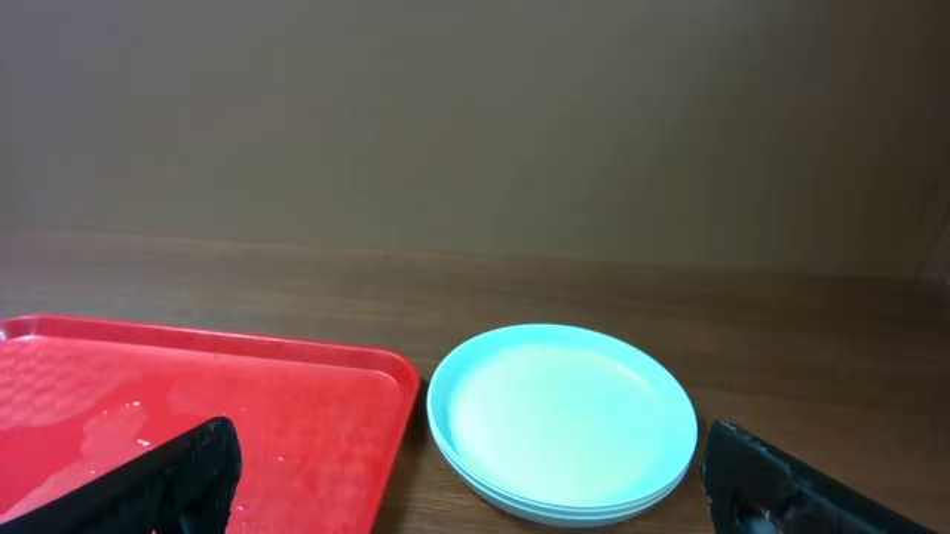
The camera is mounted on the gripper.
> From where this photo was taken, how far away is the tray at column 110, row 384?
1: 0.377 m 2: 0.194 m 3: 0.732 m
1
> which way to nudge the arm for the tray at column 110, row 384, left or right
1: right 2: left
2
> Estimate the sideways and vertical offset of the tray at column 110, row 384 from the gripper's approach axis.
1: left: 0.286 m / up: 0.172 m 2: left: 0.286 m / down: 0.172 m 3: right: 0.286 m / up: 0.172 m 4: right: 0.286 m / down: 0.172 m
2
